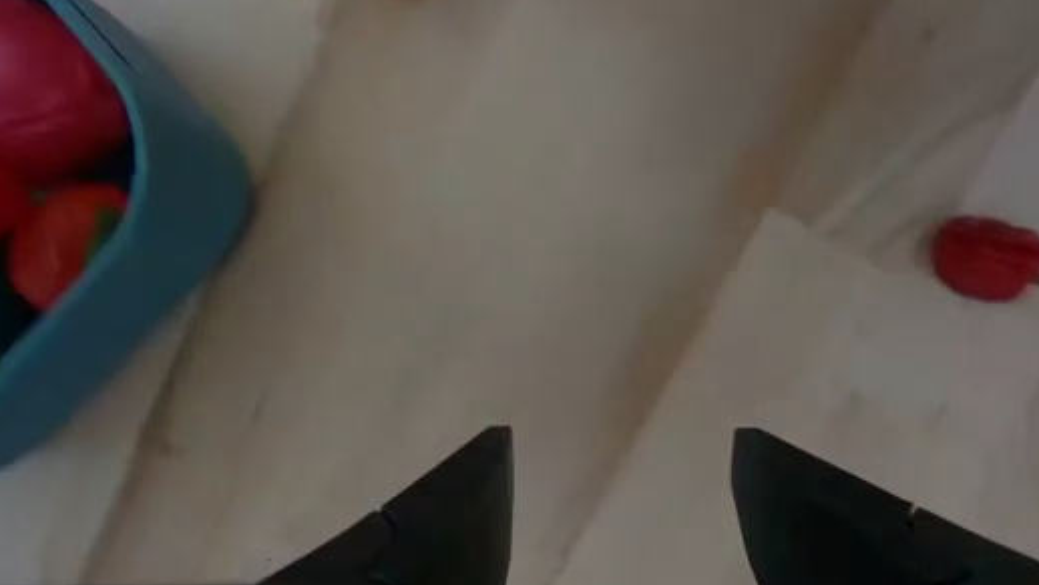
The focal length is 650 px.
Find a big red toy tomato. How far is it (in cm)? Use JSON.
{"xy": [59, 242], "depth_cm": 16.4}
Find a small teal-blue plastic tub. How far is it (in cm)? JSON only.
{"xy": [179, 232], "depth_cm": 15.8}
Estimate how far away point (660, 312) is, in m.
0.190
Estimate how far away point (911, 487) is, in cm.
18.9
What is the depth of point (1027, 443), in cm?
18.5
